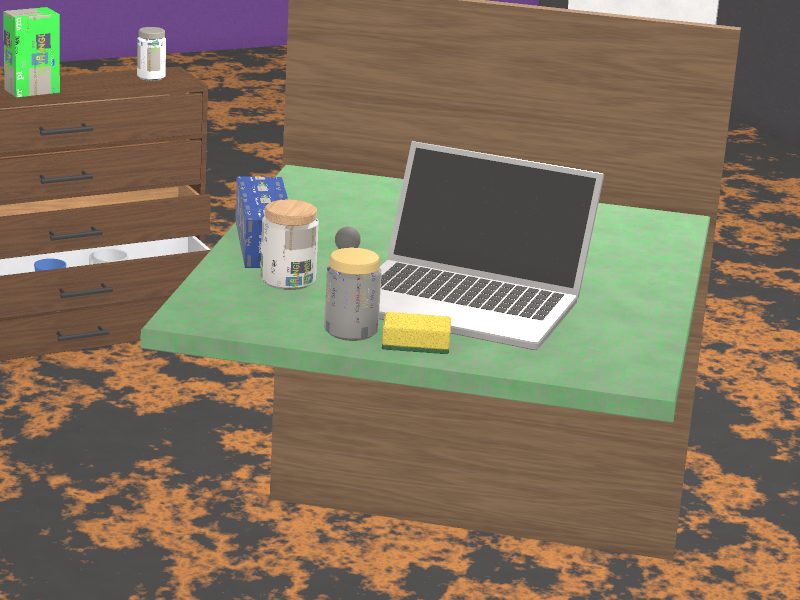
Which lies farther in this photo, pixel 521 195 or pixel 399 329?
pixel 521 195

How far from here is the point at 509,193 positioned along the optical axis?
2917mm

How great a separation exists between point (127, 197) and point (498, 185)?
5.355 ft

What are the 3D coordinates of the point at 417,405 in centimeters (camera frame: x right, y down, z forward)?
(3.1, 19.0, 353.3)

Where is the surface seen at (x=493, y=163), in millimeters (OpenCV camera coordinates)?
(139, -204, 2929)

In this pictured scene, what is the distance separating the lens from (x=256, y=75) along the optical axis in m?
6.351

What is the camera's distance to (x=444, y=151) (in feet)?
9.692

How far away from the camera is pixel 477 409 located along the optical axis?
351.2 cm

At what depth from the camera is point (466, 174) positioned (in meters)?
2.940

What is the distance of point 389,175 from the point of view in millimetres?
3387

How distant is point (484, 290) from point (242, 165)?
270.6cm

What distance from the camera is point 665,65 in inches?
126.76

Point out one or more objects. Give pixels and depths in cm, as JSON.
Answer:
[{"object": "jar", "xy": [289, 244], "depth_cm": 282.4}, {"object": "ball", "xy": [347, 238], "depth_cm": 299.0}]

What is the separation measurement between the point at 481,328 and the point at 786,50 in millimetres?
3473

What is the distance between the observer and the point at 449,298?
9.280ft

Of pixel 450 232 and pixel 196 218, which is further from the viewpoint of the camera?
pixel 196 218

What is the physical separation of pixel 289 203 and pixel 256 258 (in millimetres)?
113

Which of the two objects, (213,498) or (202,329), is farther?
(213,498)
